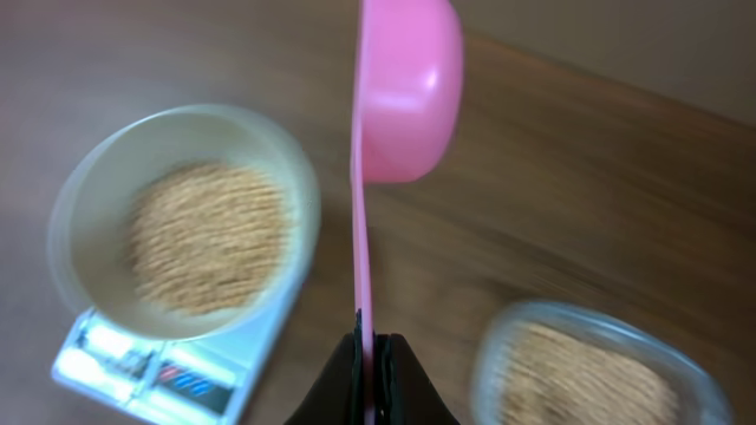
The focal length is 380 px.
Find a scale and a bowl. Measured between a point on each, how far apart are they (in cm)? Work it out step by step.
Scale: pixel (180, 383), depth: about 30.2 cm
Bowl: pixel (195, 133), depth: about 30.0 cm
Difference across the image: about 19.8 cm
Depth difference = 30.2 - 30.0 = 0.2 cm
Total distance = sqrt(difference across the image^2 + depth difference^2) = sqrt(19.8^2 + 0.2^2) = 19.8 cm
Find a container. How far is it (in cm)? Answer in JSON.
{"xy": [597, 329], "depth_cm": 28.1}
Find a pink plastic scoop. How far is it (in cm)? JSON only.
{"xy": [408, 76], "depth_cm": 10.3}
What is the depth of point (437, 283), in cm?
35.3
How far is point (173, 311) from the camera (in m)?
0.29
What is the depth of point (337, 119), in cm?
40.2
